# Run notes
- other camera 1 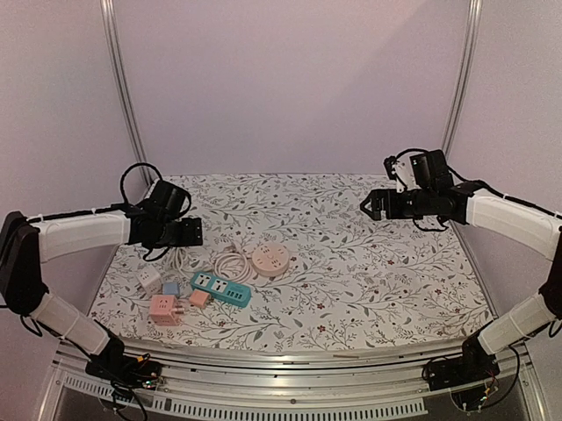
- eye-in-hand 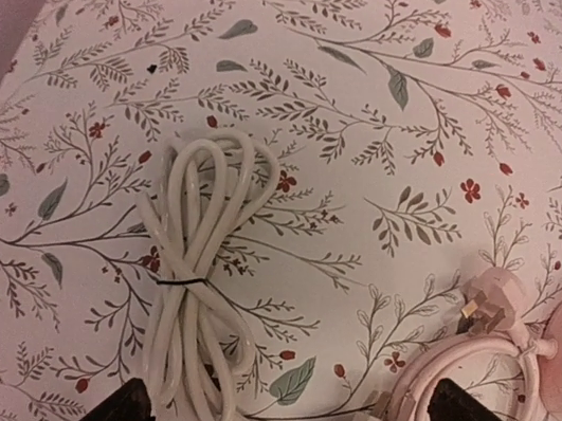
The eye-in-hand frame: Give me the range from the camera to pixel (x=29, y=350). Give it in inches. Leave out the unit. 7.3
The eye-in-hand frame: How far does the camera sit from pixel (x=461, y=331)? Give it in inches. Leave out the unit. 7.7
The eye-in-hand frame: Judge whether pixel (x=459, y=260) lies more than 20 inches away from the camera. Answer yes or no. no
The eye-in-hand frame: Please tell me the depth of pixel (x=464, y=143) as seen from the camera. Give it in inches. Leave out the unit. 9.2
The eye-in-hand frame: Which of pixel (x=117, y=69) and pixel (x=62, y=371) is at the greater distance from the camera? pixel (x=117, y=69)
